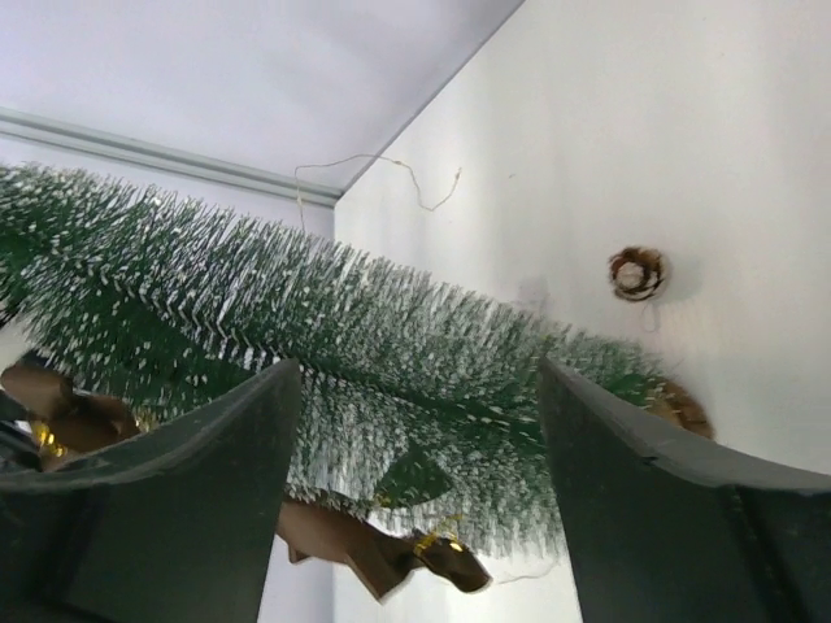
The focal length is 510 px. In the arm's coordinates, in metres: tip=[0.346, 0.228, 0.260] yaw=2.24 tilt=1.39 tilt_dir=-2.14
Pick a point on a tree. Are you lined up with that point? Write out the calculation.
Tree: pixel (157, 297)
Where the gripper would land if it went straight down: (814, 413)
Error right in the picture ≈ -0.065 m
Error up in the picture ≈ 0.031 m
Picture right, in the arm's axes = (cos(yaw), sin(yaw)) = (cos(2.24), sin(2.24)) = (-0.620, 0.784)
Picture up, in the arm's axes = (-sin(yaw), cos(yaw)) = (-0.784, -0.620)
Move = error right · picture right + error up · picture up = -0.065 · (-0.620, 0.784) + 0.031 · (-0.784, -0.620) = (0.016, -0.070) m
New position = tip + move = (0.346, 0.228) + (0.016, -0.070) = (0.362, 0.158) m
Length of the move = √(0.016² + (-0.070)²) = 0.072 m
Lined up (within 0.02 m)? 0.072 ≥ 0.02, so no
